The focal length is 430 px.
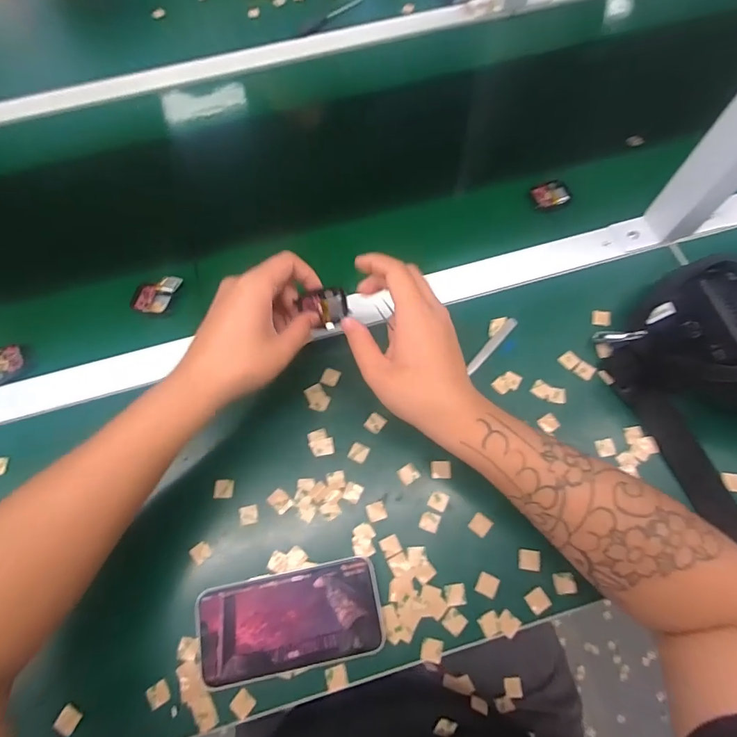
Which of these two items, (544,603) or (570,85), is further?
(570,85)

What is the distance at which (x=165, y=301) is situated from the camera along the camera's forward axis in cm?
47.0

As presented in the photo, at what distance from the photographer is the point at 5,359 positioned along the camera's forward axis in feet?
1.462

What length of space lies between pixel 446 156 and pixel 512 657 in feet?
3.427

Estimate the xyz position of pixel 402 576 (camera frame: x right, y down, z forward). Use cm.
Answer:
(2.8, 17.6, 36.5)

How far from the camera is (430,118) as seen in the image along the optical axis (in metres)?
1.043

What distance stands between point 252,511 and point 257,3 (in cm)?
75.9

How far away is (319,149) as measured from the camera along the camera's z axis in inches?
44.16

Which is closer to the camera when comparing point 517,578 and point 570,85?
point 517,578

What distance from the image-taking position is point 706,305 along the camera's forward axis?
35.8 cm

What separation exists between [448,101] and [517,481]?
998mm

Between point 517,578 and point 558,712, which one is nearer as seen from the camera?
point 517,578

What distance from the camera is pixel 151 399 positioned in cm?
31.0

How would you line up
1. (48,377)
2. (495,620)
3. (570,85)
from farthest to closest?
1. (48,377)
2. (570,85)
3. (495,620)

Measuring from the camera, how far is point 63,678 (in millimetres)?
351

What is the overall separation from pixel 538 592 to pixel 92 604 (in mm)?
382

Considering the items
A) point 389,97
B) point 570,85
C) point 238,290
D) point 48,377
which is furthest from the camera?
point 48,377

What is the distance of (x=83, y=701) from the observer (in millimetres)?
350

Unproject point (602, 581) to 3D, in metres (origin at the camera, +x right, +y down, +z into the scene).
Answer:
(0.169, 0.154, 0.313)

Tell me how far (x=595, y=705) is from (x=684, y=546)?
0.948 metres

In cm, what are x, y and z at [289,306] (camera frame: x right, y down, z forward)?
(-6.8, -5.4, 37.5)

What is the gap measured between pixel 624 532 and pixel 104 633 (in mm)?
425

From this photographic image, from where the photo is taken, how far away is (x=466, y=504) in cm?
38.6
